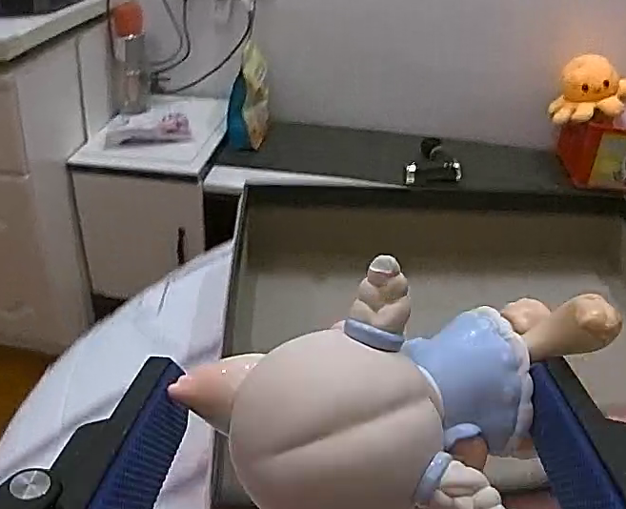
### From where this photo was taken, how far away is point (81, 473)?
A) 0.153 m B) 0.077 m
B

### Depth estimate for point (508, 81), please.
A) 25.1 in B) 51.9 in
B

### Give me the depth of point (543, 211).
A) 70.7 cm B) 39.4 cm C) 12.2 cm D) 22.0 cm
B

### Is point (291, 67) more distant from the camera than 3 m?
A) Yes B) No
B

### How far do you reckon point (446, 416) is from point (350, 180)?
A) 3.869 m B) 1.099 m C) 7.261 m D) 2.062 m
B

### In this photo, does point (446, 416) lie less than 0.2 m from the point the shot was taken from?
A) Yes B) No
A

